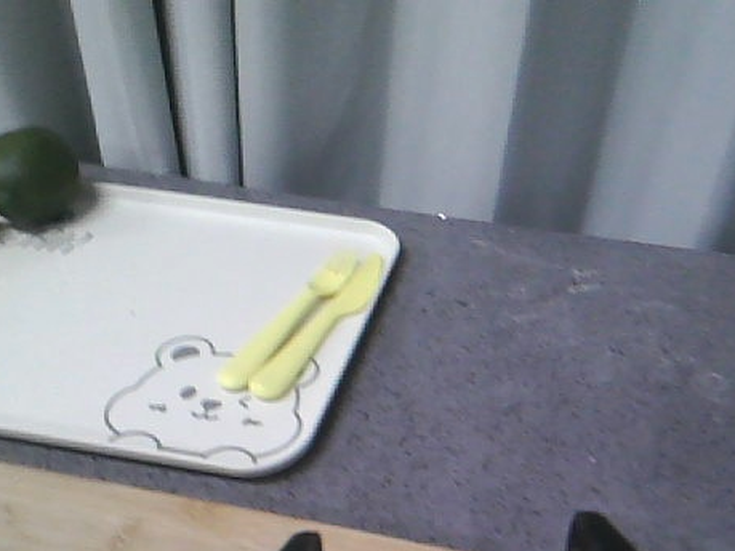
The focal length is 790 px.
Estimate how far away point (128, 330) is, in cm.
51.6
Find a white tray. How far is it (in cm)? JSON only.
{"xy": [85, 332], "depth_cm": 51.2}
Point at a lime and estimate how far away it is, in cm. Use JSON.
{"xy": [29, 176], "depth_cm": 56.8}
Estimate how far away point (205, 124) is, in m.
0.65
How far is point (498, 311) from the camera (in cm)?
55.6
